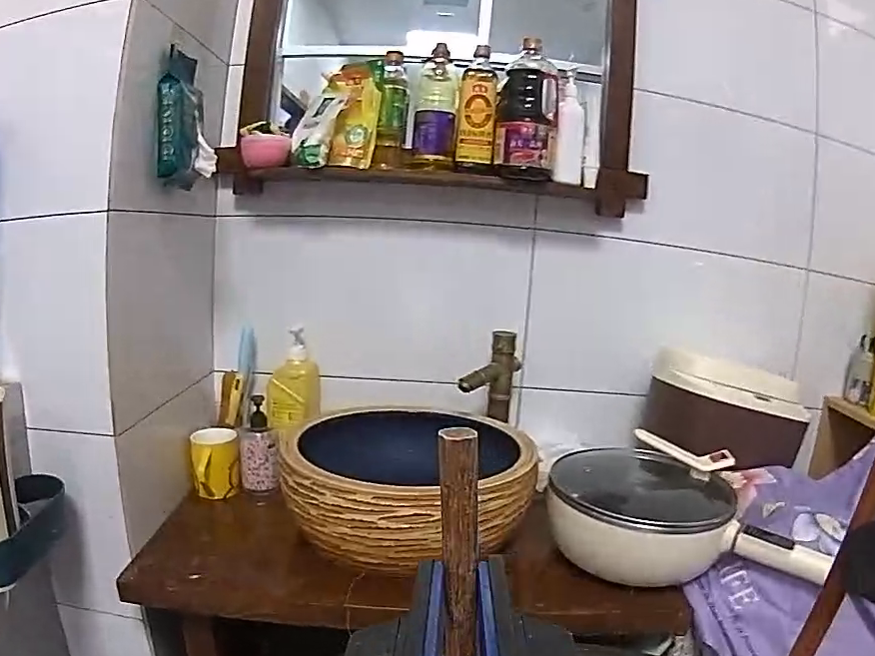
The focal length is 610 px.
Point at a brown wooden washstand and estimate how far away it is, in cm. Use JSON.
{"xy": [264, 573], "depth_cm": 79.0}
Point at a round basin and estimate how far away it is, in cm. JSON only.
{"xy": [405, 489], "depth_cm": 74.7}
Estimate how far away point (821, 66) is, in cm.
99.1
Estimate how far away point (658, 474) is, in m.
0.889
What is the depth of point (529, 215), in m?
1.072
